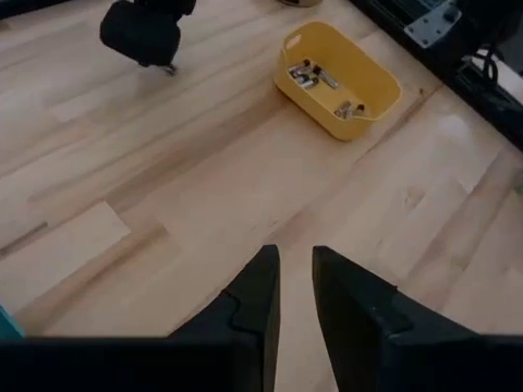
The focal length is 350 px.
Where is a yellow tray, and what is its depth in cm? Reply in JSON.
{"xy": [317, 44], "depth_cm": 48.1}
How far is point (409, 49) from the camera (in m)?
0.591
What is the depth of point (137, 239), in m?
0.328
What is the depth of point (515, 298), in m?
0.423
